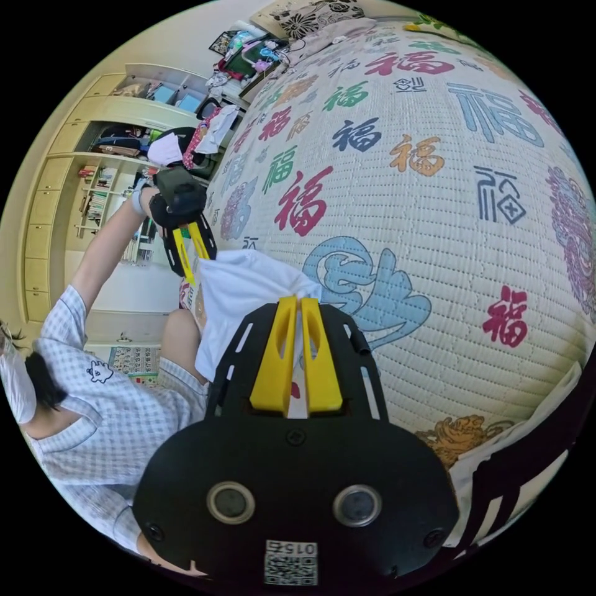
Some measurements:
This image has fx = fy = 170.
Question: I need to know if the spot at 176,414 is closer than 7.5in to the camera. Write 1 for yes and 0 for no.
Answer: 0

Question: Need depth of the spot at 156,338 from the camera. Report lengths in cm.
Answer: I'd say 213.9cm.

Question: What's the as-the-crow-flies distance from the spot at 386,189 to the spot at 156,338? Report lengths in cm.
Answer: 307.9cm

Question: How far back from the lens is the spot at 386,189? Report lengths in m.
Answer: 0.179m from the camera.

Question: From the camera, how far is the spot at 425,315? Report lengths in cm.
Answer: That's 15.4cm.

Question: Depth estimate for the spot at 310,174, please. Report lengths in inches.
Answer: The spot at 310,174 sits about 10.6in away.

